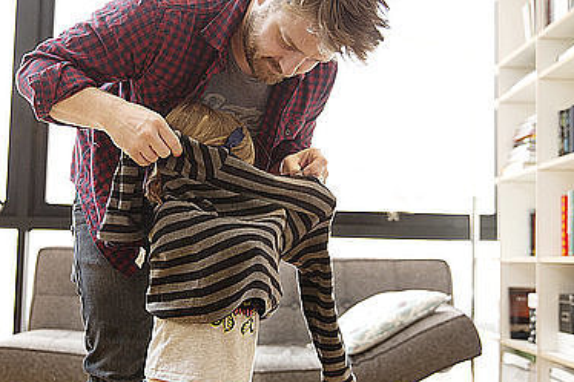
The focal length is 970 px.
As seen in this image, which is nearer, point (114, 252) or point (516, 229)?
point (114, 252)

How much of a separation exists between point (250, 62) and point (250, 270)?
380 mm

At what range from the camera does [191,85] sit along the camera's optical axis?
5.24 ft

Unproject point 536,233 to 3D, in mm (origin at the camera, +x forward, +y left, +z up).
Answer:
(3643, -924, -159)

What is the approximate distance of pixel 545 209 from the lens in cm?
355

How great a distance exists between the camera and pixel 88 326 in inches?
65.6

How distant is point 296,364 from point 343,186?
151 centimetres

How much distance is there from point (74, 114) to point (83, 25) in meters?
0.20

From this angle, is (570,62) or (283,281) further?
(283,281)

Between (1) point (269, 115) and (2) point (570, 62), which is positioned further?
(2) point (570, 62)

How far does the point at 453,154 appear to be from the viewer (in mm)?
4806

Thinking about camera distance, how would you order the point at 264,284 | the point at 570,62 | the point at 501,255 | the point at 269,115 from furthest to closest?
the point at 501,255
the point at 570,62
the point at 269,115
the point at 264,284

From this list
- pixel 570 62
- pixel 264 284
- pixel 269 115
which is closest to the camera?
pixel 264 284

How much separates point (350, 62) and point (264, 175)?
8.8 inches

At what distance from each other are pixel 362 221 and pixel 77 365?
178cm

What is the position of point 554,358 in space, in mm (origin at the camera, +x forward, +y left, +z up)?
(3328, -905, -566)

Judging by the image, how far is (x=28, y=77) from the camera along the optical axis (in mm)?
1433

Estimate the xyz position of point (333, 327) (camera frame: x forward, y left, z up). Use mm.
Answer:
(1631, -78, -229)

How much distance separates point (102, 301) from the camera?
162cm

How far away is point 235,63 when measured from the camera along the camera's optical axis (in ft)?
5.33

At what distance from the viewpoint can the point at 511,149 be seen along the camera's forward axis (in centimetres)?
410

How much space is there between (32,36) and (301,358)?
7.62ft

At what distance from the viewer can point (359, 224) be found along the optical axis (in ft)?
15.6
